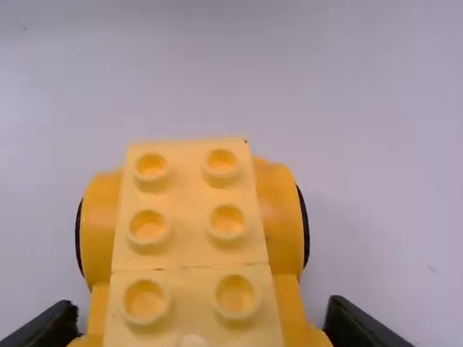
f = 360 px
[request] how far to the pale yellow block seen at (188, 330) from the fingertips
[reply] Distance is 3.2 cm.
